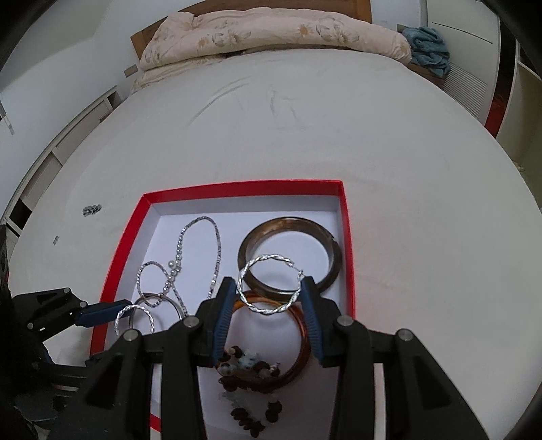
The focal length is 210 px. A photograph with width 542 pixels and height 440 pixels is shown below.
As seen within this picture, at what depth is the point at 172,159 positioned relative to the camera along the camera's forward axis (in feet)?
0.972

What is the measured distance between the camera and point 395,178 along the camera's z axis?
0.659 feet

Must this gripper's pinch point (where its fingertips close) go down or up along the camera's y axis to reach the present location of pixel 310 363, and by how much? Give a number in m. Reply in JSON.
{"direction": "down", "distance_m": 0.056}

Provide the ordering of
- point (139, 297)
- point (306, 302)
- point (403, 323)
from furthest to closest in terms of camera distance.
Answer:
point (139, 297) > point (403, 323) > point (306, 302)

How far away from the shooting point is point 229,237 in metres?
0.187

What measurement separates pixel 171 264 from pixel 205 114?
13.44 inches

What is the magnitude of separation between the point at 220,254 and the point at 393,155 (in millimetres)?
240

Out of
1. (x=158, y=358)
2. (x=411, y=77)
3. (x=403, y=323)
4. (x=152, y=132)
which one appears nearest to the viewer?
(x=158, y=358)

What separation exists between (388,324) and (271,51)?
119.3 centimetres

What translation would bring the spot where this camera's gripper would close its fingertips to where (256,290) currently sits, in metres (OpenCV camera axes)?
(-0.010, 0.009, 0.016)

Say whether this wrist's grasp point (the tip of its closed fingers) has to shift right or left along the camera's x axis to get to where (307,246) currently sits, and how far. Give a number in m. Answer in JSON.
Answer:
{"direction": "right", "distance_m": 0.030}

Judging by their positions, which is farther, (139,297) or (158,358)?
(139,297)

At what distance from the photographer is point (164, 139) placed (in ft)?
1.155

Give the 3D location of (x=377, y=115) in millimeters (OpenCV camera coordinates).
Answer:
(187, -192, 285)

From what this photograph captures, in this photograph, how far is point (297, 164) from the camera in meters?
0.235

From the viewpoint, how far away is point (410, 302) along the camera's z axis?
130 millimetres

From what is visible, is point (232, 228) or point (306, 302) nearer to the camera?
point (306, 302)

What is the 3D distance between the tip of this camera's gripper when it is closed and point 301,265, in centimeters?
3.9

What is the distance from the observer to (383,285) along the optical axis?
5.62 inches

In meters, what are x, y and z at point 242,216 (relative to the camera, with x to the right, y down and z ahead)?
(-0.025, -0.010, 0.196)

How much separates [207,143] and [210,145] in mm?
11

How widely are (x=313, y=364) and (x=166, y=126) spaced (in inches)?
19.61

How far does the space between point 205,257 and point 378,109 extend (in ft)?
1.233

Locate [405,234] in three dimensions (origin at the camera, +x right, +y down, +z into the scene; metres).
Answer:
(0.127, 0.006, 0.163)

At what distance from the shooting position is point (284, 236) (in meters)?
0.175

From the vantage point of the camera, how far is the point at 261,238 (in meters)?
0.176

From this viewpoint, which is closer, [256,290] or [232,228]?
[256,290]
